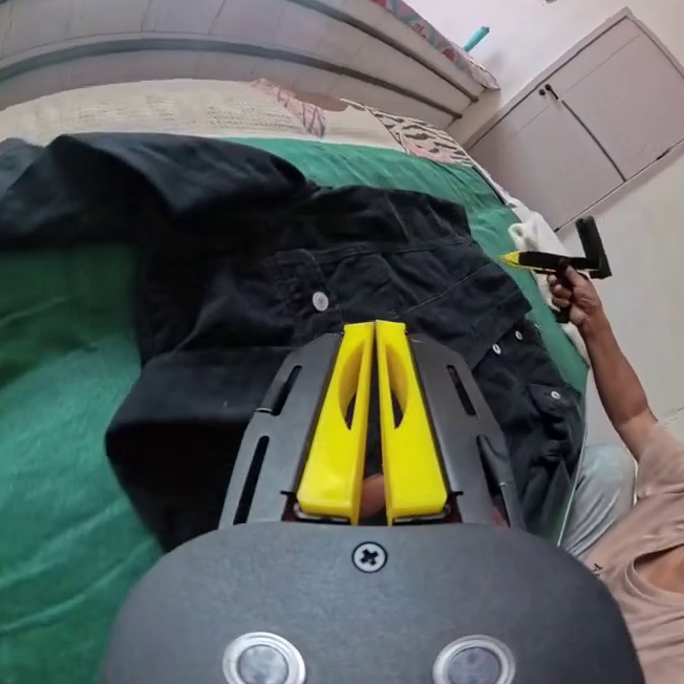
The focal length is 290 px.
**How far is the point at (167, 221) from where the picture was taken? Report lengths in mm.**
It's about 206mm away.

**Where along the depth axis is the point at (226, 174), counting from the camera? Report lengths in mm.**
Looks like 231mm.

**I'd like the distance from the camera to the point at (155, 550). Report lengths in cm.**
About 15.0cm.

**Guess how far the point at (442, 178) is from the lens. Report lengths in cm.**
Maybe 62.6cm.

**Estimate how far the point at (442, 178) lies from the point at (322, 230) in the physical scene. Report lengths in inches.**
Just about 19.0in.

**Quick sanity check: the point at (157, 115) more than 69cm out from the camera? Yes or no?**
no

